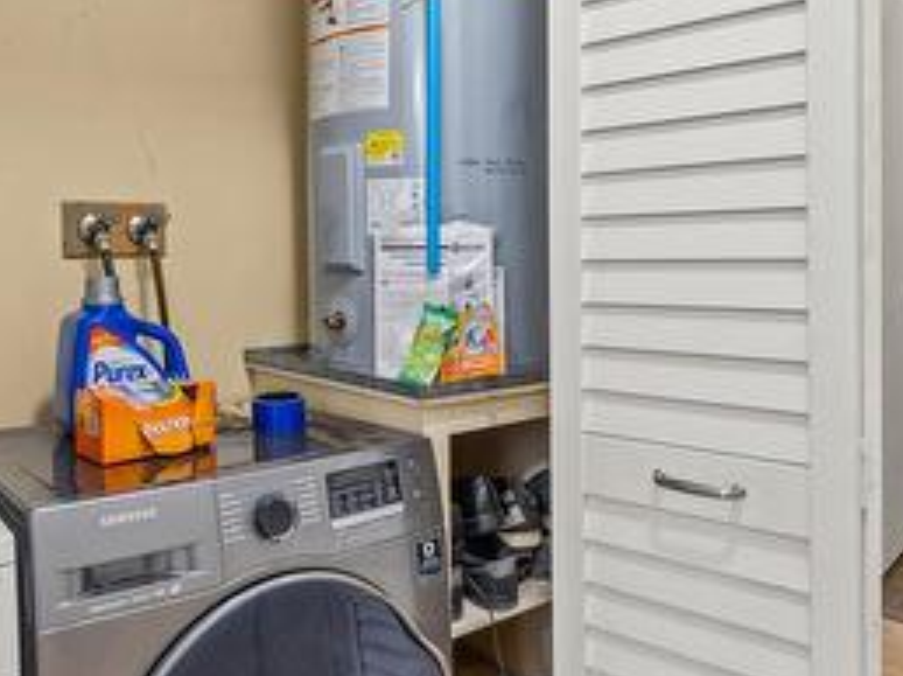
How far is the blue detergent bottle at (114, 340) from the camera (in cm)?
139.4
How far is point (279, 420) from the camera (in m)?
1.41
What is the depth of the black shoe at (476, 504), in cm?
150.6
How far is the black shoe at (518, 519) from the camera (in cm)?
152.2
